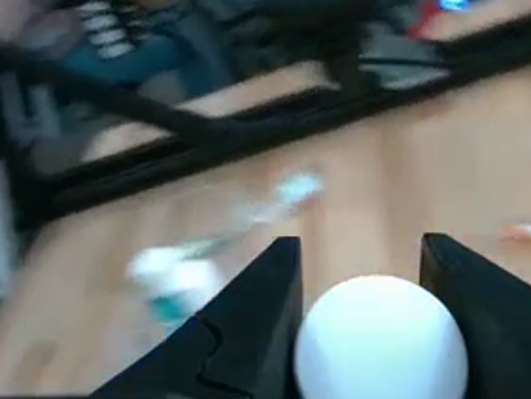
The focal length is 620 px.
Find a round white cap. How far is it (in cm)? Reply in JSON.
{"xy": [382, 358], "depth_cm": 7.8}
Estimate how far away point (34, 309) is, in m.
0.537
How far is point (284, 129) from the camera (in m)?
0.603
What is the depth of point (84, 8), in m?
1.680
